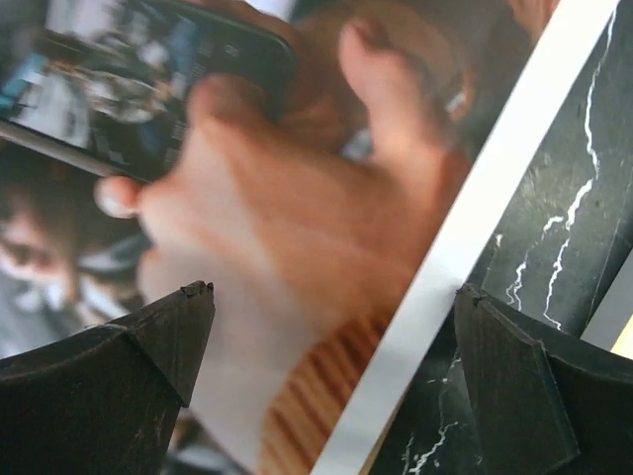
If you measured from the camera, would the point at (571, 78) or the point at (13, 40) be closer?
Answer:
point at (571, 78)
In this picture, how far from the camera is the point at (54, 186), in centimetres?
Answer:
17.9
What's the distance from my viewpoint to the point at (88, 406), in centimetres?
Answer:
8.2
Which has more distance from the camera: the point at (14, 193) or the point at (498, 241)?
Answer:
point at (14, 193)
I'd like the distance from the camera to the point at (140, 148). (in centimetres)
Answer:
17.0
